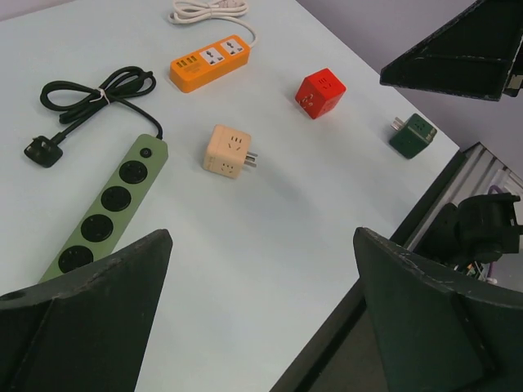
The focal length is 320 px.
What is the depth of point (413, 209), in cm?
57.9
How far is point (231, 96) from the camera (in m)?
0.578
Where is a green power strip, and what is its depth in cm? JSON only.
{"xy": [93, 240], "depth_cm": 38.8}
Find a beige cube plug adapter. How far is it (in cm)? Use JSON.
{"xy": [227, 154], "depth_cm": 46.3}
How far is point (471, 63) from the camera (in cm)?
20.8
